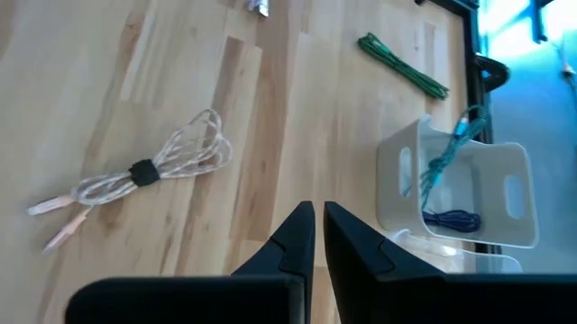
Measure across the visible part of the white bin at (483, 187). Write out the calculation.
Physical size ≈ 20.7 cm
Opposite edges: (376, 169), (532, 188)
Size in the image = sqrt((532 - 376)^2 + (188 - 169)^2) = 157 px
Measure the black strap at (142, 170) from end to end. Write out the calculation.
Physical size ≈ 2.2 cm
Opposite edges: (138, 162), (148, 183)
Size in the image = sqrt((148 - 138)^2 + (183 - 162)^2) = 23 px
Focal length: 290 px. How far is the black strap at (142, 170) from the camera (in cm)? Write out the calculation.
Depth = focal length * physical size / size in the image = 290 * 2.2 / 23 = 27.7 cm
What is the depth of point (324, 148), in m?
0.368
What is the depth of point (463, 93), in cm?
50.1
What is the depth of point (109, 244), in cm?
25.9
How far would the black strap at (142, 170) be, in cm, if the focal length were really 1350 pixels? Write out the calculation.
Depth = focal length * physical size / size in the image = 1350 * 2.2 / 23 = 129.1 cm
